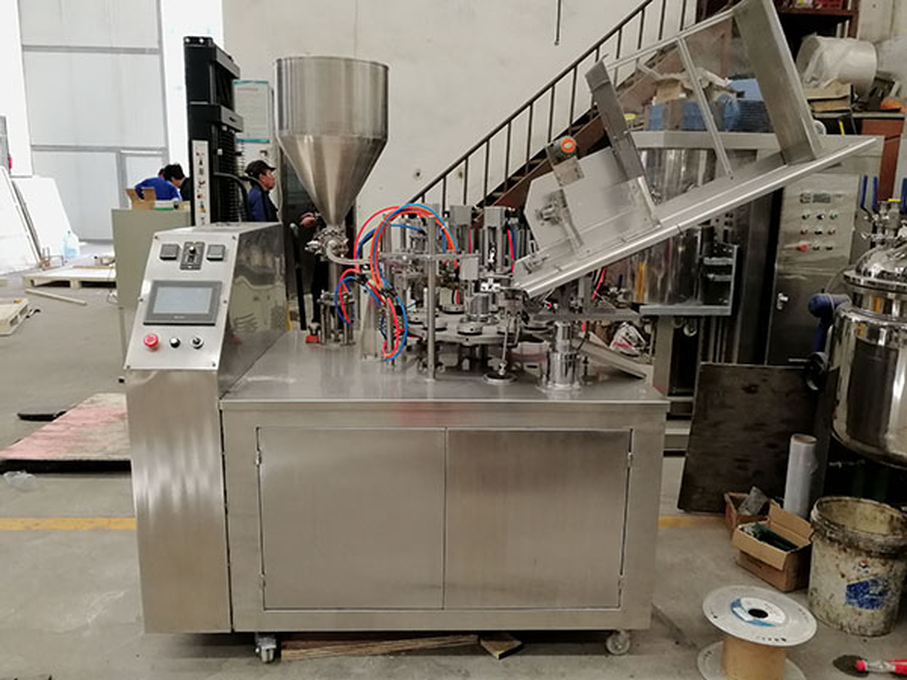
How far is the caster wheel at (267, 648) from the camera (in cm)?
217.7
